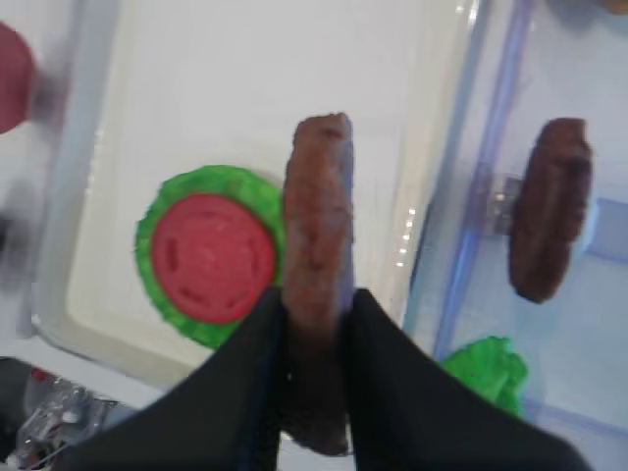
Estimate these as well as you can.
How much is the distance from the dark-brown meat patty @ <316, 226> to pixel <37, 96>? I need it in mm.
About 329 mm
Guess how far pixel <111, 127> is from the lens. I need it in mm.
About 349 mm
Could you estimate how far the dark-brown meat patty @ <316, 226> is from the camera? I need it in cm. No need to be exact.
About 10 cm
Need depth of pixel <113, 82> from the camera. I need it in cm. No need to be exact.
About 34 cm
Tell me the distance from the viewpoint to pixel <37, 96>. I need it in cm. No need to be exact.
About 34 cm
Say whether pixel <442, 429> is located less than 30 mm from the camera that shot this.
Nope
